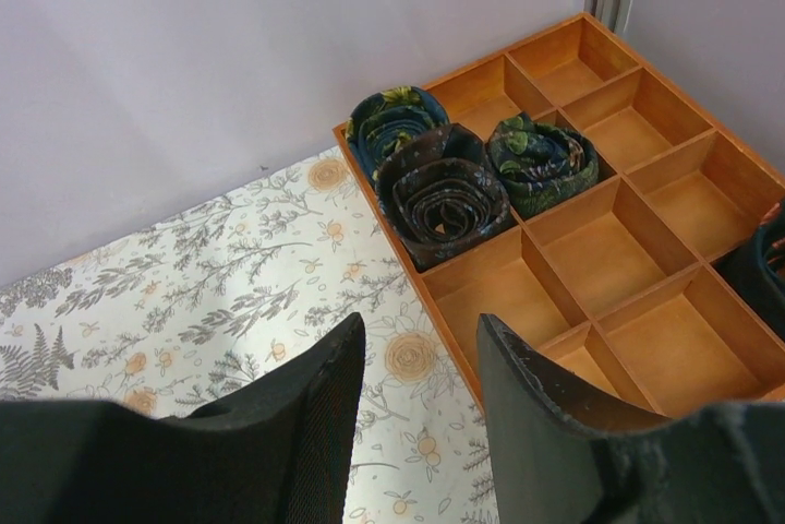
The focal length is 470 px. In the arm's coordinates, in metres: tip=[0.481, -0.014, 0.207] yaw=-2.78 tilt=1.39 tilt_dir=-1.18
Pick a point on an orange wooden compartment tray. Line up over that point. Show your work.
Orange wooden compartment tray: at (690, 186)
Where the gripper would land: (472, 437)
Gap right in the picture ≈ 0.187 m
Gap up in the picture ≈ 0.187 m
Picture right, in the arm's axes = (cos(yaw), sin(yaw)) = (cos(-2.78), sin(-2.78)) = (-0.935, -0.354)
Picture up, in the arm's axes = (-sin(yaw), cos(yaw)) = (0.354, -0.935)
Move = gap right × picture right + gap up × picture up = 0.187 × (-0.935, -0.354) + 0.187 × (0.354, -0.935) = (-0.109, -0.241) m
Target = tip + move = (0.481, -0.014) + (-0.109, -0.241) = (0.372, -0.255) m
Distance to move = √((-0.109)² + (-0.241)²) = 0.265 m
Lined up to begin with (within 0.02 m)? 0.265 ≥ 0.02, so no
